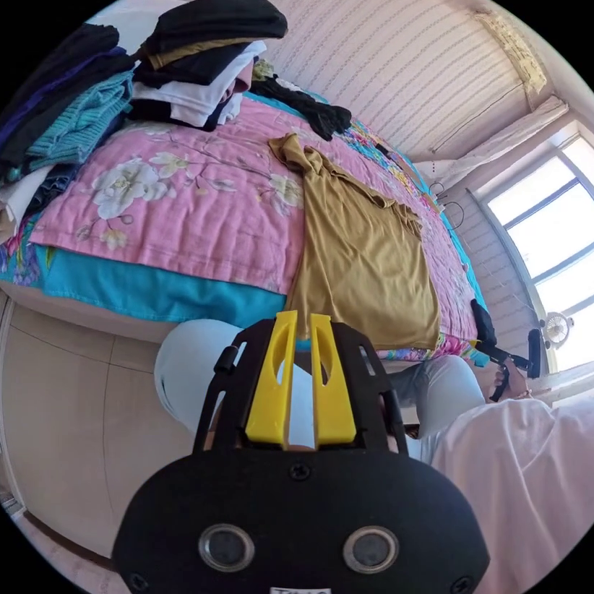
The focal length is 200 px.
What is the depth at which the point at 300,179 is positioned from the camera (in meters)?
0.489

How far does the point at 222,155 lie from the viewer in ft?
1.298

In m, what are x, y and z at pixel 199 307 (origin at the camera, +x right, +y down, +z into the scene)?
(-0.164, 0.016, 0.319)

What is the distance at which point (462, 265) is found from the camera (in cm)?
110.7

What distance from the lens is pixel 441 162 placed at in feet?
5.934

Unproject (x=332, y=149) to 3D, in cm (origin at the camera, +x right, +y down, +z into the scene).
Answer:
(14.3, -65.0, 75.2)

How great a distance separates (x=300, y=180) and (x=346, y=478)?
22.57 inches

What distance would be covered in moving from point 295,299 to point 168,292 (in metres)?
0.218

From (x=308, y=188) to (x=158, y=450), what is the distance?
3.274 ft

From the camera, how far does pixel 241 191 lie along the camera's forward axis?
14.91 inches

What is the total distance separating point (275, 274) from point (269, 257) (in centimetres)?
3.1

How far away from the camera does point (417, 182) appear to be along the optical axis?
1.533 meters

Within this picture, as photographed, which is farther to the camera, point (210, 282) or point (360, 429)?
point (210, 282)

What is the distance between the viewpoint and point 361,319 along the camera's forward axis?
436 mm

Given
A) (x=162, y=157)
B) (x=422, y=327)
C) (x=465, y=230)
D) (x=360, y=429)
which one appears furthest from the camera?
(x=465, y=230)

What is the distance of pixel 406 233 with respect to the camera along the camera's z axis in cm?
70.5

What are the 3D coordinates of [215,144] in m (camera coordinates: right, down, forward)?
(-0.204, -0.380, 0.403)

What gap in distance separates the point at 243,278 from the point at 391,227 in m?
0.587

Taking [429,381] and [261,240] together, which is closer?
[261,240]

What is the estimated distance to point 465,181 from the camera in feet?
6.037

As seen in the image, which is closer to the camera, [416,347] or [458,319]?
[416,347]

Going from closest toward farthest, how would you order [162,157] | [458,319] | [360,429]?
[360,429]
[162,157]
[458,319]

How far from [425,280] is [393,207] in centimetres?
35.3
